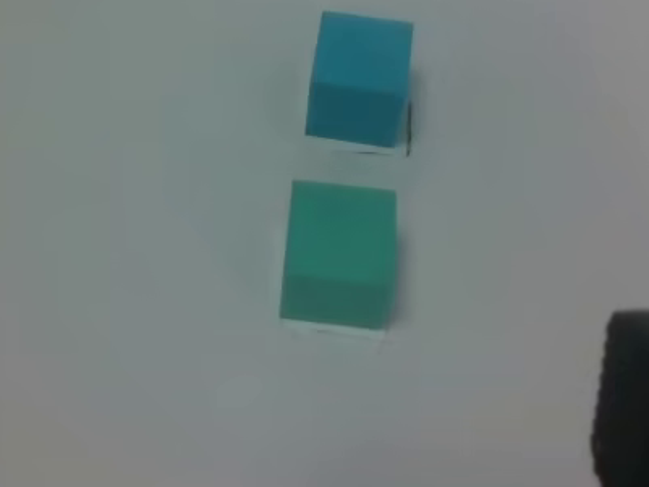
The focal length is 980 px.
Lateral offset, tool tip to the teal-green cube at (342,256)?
right 50 mm
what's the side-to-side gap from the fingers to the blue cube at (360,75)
right 66 mm
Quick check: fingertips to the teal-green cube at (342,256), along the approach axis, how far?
212 mm
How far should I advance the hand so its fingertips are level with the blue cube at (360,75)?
286 mm
